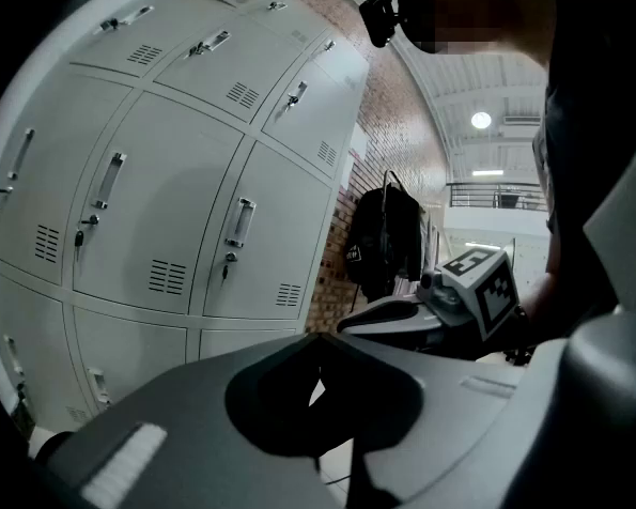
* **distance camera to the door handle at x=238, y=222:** 0.329m
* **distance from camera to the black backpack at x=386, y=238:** 0.993m
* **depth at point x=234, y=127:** 0.289m
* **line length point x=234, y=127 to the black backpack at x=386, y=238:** 0.964m
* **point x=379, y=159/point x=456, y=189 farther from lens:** point x=456, y=189
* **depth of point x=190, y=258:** 0.272m
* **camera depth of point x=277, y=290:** 0.404m
